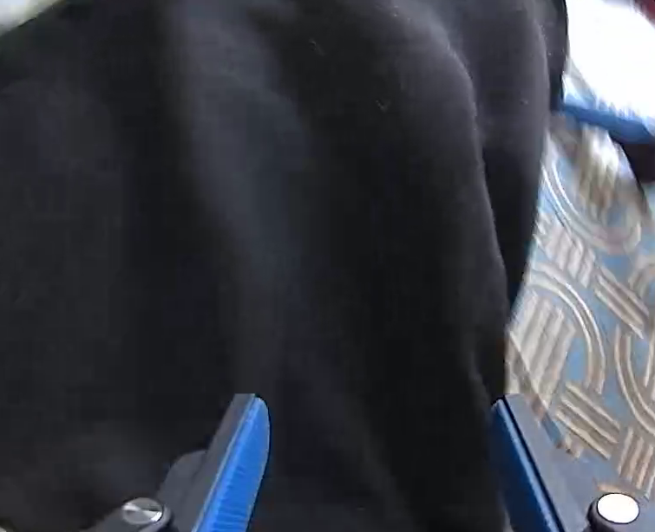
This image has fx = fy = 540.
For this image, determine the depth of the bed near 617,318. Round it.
8 inches.
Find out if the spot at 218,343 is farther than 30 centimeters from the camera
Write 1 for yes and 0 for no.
0
